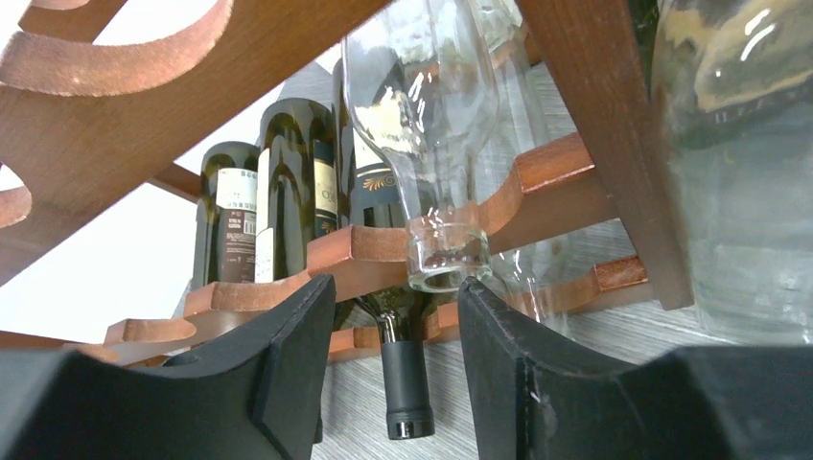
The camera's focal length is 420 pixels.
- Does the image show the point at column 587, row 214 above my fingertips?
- Yes.
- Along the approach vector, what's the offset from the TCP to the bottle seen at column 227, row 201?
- The bottle seen at column 227, row 201 is 20.1 cm ahead.
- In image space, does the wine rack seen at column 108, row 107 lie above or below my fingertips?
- The wine rack seen at column 108, row 107 appears above the fingertips in the picture.
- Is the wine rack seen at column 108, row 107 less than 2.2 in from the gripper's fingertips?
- No
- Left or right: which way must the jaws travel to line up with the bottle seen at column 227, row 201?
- Left, judging by the image.
